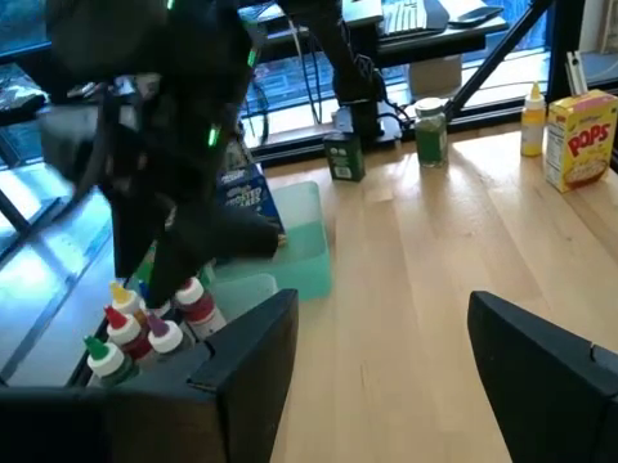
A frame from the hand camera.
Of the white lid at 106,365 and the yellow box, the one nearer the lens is the white lid.
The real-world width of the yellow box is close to 85 mm.
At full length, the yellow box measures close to 130 mm.
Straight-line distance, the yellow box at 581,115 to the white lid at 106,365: 610 mm.
